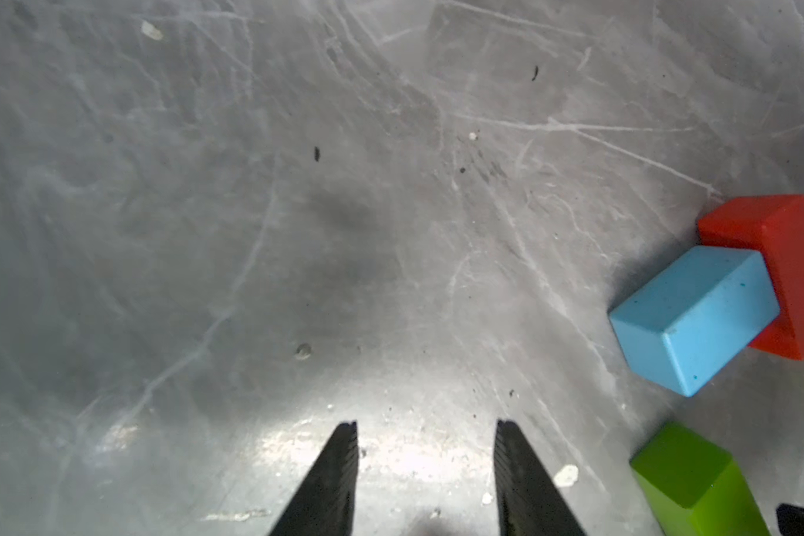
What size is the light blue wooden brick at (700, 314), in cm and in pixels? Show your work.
Real size ≈ 6.5 cm
Edges: (632, 369), (764, 263)
Size in pixels = √((764 − 632)² + (369 − 263)²) = 169 px
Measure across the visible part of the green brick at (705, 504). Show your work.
Real size ≈ 3.9 cm
Edges: (660, 526), (747, 485)
Size in pixels = √((747 − 660)² + (526 − 485)²) = 96 px
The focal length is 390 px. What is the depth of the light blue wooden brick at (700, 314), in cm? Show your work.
Distance from the camera = focal length × real size / size in pixels = 390 × 6.5 / 169 = 15.0 cm
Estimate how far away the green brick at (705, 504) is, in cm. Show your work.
Distance from the camera = focal length × real size / size in pixels = 390 × 3.9 / 96 = 15.8 cm
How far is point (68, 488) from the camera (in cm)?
11.4
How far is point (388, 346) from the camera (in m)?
0.141
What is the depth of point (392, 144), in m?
0.141
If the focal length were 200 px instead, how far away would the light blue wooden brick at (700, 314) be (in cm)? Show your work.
Distance from the camera = focal length × real size / size in pixels = 200 × 6.5 / 169 = 7.7 cm
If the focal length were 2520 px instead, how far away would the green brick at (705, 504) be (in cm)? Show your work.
Distance from the camera = focal length × real size / size in pixels = 2520 × 3.9 / 96 = 102.4 cm
